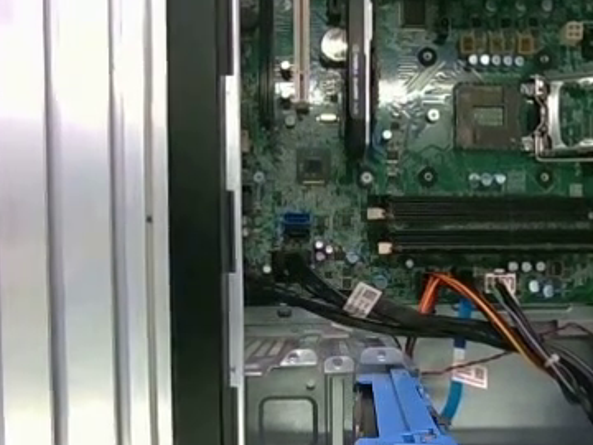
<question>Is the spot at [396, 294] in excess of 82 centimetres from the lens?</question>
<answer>no</answer>
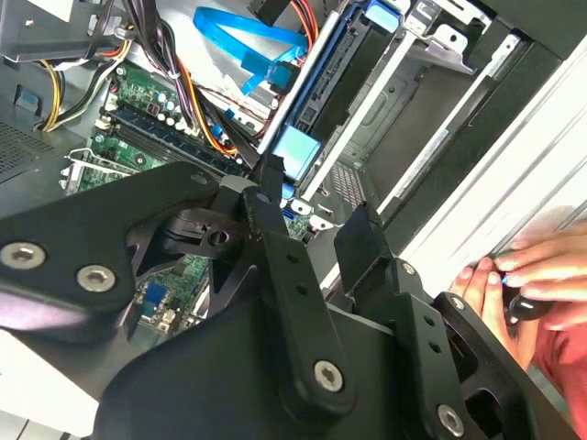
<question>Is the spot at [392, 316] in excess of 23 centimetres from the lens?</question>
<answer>no</answer>
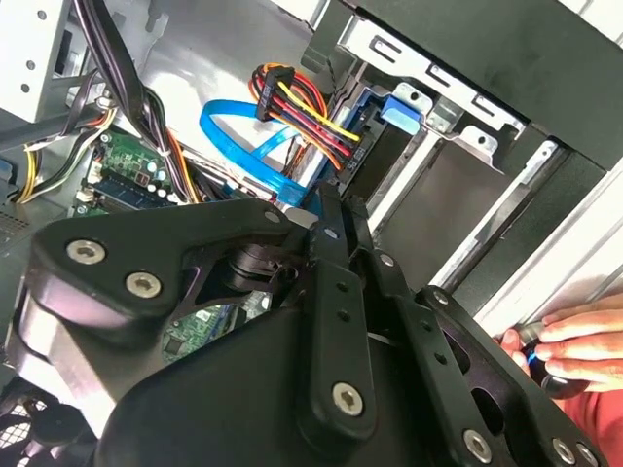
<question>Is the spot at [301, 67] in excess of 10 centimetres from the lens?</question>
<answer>yes</answer>
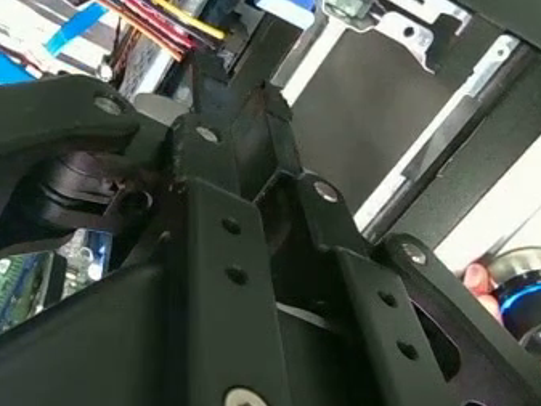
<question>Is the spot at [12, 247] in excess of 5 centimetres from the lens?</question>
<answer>yes</answer>
